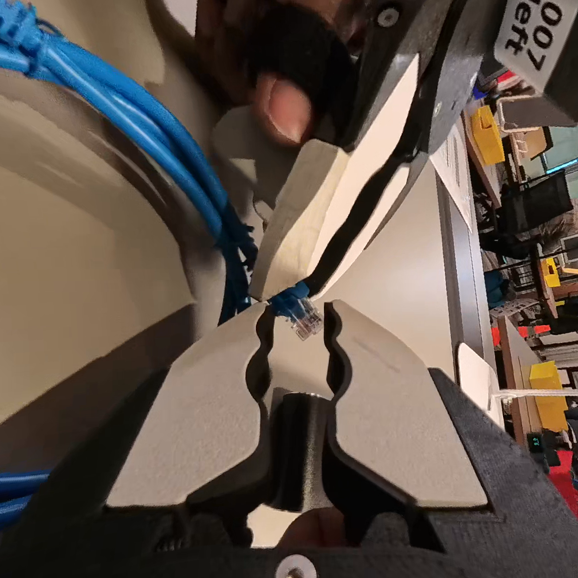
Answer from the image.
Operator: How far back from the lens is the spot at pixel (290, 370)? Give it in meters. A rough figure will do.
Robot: About 0.19 m.
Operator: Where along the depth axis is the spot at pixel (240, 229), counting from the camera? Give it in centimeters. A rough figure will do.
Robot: Approximately 14 cm.
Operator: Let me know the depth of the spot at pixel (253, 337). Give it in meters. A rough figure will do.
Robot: About 0.11 m from the camera.
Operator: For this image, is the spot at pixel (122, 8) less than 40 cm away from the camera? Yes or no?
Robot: yes
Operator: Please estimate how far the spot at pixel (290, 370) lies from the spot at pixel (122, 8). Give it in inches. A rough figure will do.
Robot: The distance is about 7 in.
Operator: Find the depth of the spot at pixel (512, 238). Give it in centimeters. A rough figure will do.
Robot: 374 cm or so.
